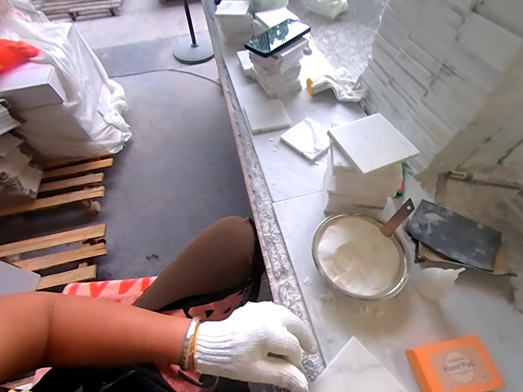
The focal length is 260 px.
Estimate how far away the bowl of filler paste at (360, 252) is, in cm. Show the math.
Edges: (312, 257), (408, 257)
True size ≈ 16.3 cm
Size in pixels = 408 - 312 = 96 px
Distance = focal length × true size / size in pixels = 260 × 16.3 / 96 = 44.1 cm
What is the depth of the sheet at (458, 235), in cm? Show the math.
Edges: (408, 220), (495, 257)
True size ≈ 17.2 cm
Size in pixels = √((495 - 408)² + (257 - 220)²) = 95 px
Distance = focal length × true size / size in pixels = 260 × 17.2 / 95 = 47.1 cm
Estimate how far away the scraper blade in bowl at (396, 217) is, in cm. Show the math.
Edges: (413, 203), (383, 234)
True size ≈ 7.3 cm
Size in pixels = √((413 - 383)² + (234 - 203)²) = 43 px
Distance = focal length × true size / size in pixels = 260 × 7.3 / 43 = 44.1 cm
